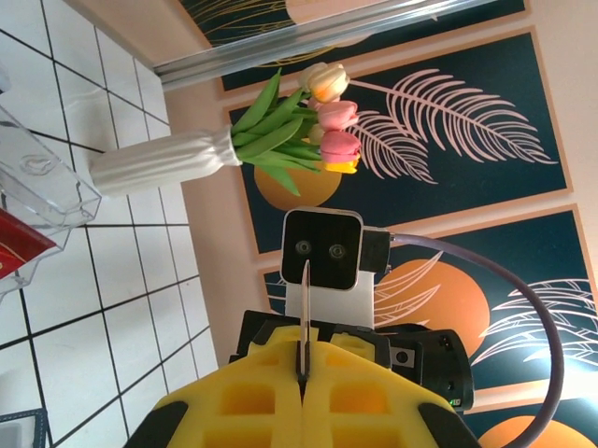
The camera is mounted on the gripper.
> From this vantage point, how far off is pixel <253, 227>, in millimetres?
The depth of pixel <253, 227> is 768 millimetres.
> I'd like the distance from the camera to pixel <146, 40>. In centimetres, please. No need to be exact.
In this image, the depth of pixel <146, 40> is roughly 66 centimetres.
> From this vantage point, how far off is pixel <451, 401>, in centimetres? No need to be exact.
The z-distance from the camera to pixel <451, 401> is 25 centimetres.
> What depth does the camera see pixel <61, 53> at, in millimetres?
From the lens, pixel <61, 53> is about 446 millimetres away.
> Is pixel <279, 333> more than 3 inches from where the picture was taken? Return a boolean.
True
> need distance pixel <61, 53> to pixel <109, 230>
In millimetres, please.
Taking depth into account, pixel <61, 53> and pixel <109, 230> are 222 millimetres apart.
